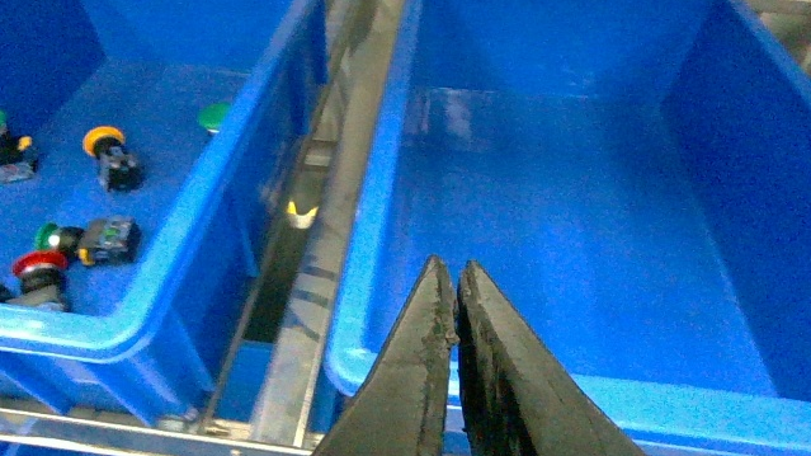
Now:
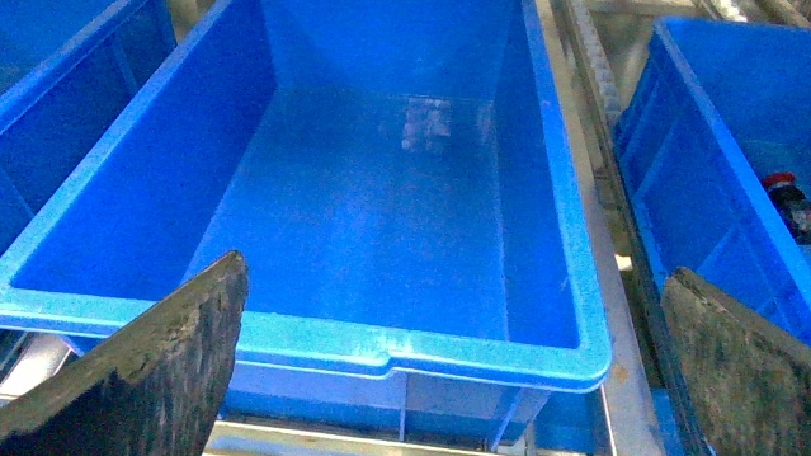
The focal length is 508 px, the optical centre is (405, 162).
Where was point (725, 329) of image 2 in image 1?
on the gripper
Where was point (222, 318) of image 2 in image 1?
on the gripper
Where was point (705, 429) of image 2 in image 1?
on the gripper
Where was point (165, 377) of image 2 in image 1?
on the gripper
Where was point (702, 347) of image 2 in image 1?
on the gripper
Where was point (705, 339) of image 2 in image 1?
on the gripper
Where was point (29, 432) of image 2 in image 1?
on the gripper
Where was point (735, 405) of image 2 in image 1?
on the gripper
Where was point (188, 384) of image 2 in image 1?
on the gripper
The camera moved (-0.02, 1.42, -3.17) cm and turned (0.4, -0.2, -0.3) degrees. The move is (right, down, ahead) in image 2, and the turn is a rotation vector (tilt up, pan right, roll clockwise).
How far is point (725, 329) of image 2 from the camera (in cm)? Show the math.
Match in image 1: it moves with the camera, so can't triangulate
Depth ≈ 8.2 cm
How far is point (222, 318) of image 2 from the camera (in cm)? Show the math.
Match in image 1: it moves with the camera, so can't triangulate
Depth ≈ 8.7 cm
